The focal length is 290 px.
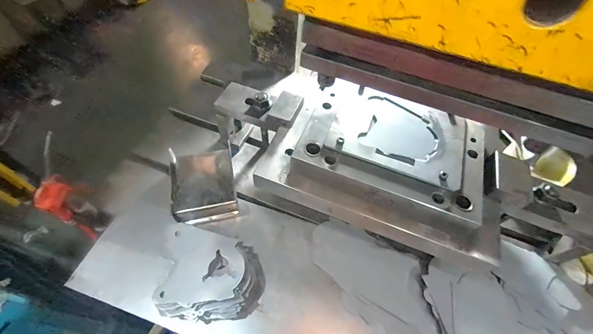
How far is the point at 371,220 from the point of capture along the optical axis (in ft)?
1.665

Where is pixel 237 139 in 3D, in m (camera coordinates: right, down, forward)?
(-0.147, -0.068, 0.712)

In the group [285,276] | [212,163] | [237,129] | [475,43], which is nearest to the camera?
[475,43]

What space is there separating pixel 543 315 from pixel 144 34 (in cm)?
109.9

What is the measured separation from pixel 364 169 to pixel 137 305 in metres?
0.465

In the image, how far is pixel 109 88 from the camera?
2.658 ft

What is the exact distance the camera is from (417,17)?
165 millimetres

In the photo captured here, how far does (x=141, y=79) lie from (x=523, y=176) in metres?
0.957

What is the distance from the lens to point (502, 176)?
0.524 metres

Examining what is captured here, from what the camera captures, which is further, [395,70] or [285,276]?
[285,276]

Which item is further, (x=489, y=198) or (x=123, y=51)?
(x=123, y=51)

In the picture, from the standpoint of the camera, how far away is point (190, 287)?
458 millimetres

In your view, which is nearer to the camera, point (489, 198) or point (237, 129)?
point (489, 198)

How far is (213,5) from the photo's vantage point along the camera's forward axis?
0.746 m

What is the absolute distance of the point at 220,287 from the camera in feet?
1.488

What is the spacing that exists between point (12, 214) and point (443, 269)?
158.4cm

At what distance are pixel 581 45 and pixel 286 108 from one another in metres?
0.485

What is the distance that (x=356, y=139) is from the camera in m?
0.514

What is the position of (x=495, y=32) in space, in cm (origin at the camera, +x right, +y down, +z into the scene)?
(10.9, -7.4, 15.7)

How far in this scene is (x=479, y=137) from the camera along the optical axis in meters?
0.550

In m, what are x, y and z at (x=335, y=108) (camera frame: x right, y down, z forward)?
(0.075, -0.113, 0.556)

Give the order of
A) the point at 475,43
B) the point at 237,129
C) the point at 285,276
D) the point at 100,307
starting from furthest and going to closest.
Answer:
1. the point at 100,307
2. the point at 237,129
3. the point at 285,276
4. the point at 475,43
